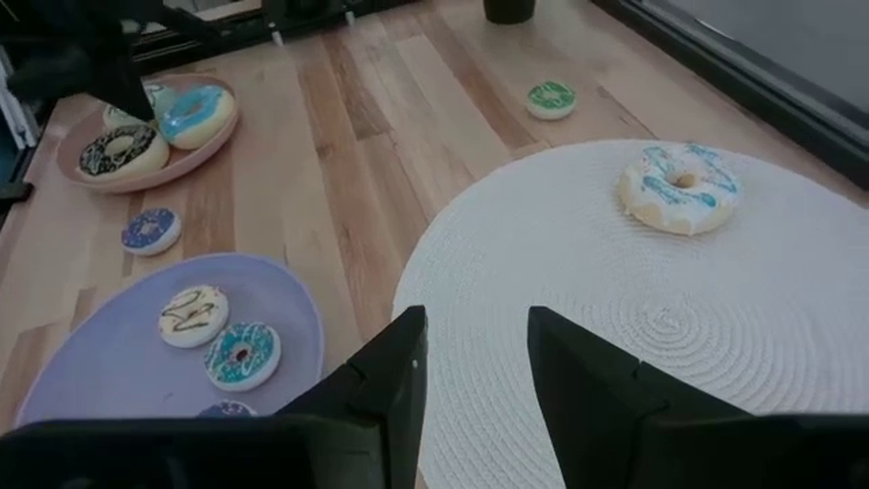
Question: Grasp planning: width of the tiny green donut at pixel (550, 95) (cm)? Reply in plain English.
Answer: The tiny green donut at pixel (550, 95) measures 4.5 cm across.

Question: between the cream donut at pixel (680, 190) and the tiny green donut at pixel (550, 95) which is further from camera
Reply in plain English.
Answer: Comparing the tiny green donut at pixel (550, 95) and the cream donut at pixel (680, 190), the more distant object is the tiny green donut.

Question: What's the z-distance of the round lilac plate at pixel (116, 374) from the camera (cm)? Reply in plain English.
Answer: The round lilac plate at pixel (116, 374) sits 30.5 cm from the camera.

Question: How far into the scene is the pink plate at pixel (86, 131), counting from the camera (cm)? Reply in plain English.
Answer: In camera coordinates, the pink plate at pixel (86, 131) has a depth of 48.2 cm.

